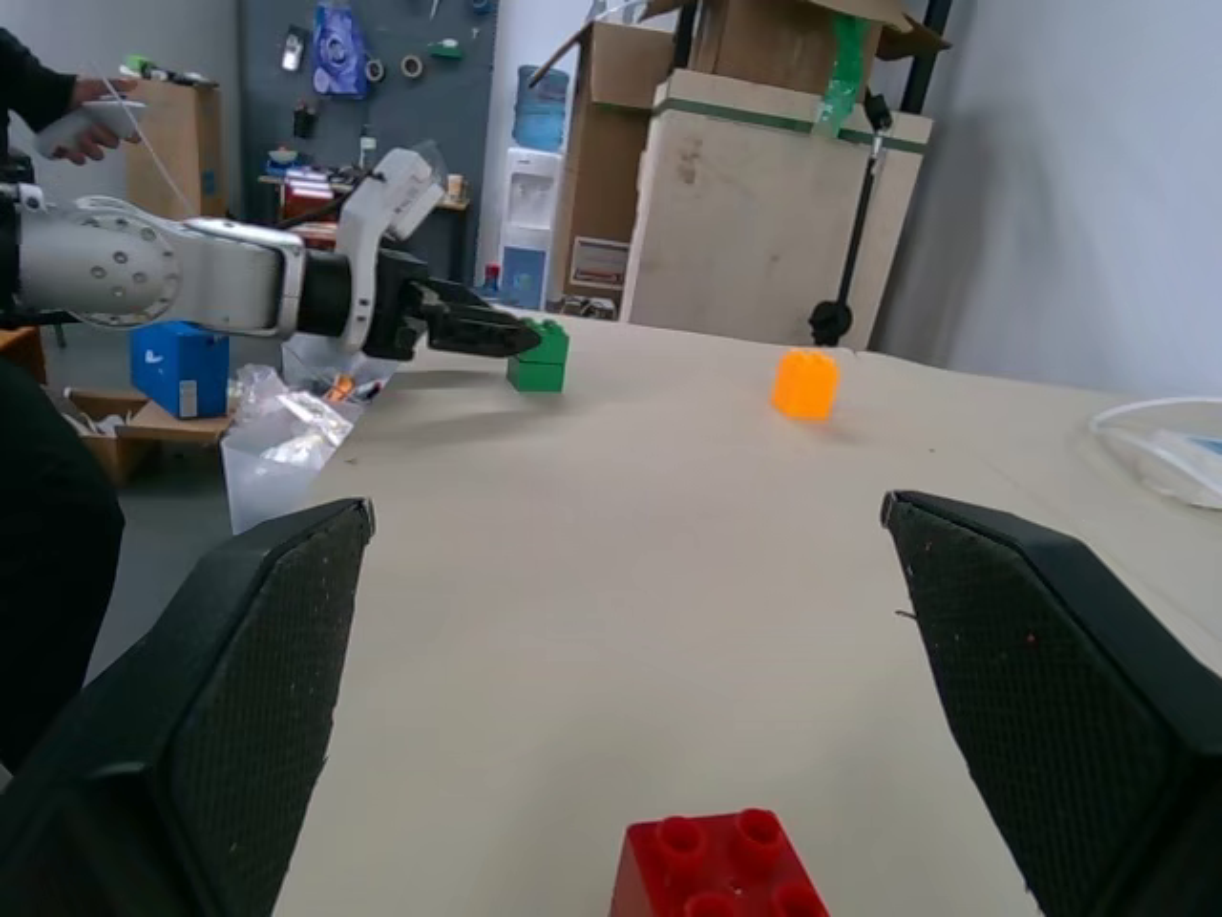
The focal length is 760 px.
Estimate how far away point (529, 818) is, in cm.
18.6
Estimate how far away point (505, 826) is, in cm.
18.4
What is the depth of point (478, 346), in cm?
46.3
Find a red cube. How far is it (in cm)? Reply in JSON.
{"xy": [724, 864], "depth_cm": 13.7}
